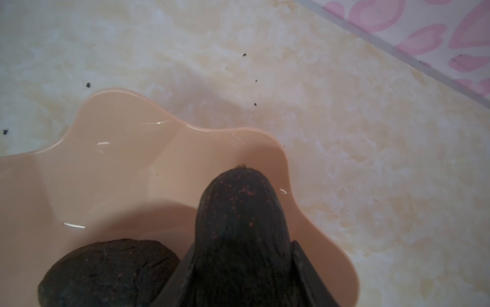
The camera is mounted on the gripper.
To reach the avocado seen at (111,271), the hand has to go left.
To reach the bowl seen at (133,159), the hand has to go left.
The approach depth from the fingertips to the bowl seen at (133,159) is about 4.8 centimeters.
